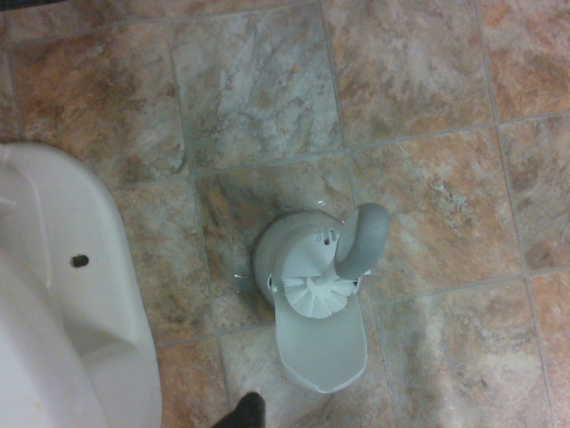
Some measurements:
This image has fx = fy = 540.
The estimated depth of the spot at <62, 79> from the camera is 68.1cm.
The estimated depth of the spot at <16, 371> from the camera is 29.4cm.
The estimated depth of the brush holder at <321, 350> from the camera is 55.6cm.
